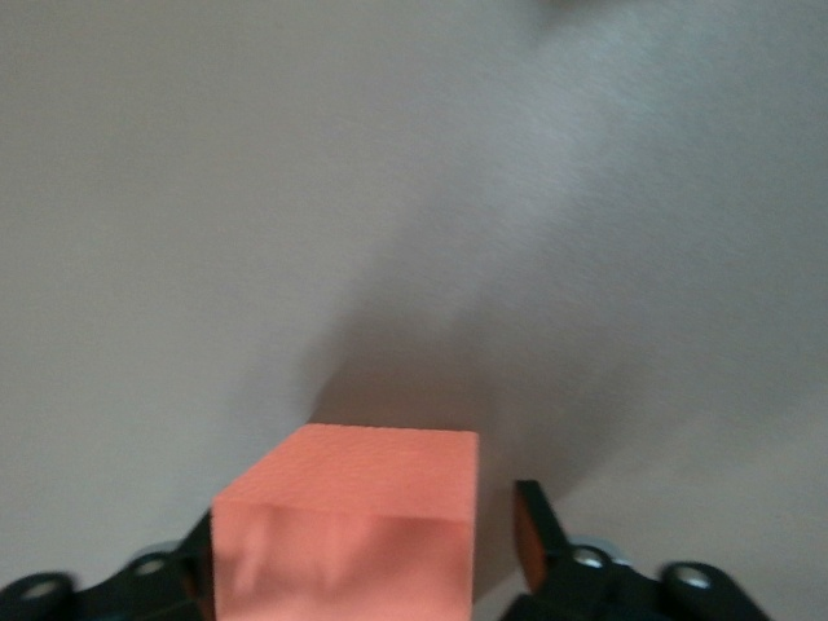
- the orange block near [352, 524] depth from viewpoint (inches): 4.2
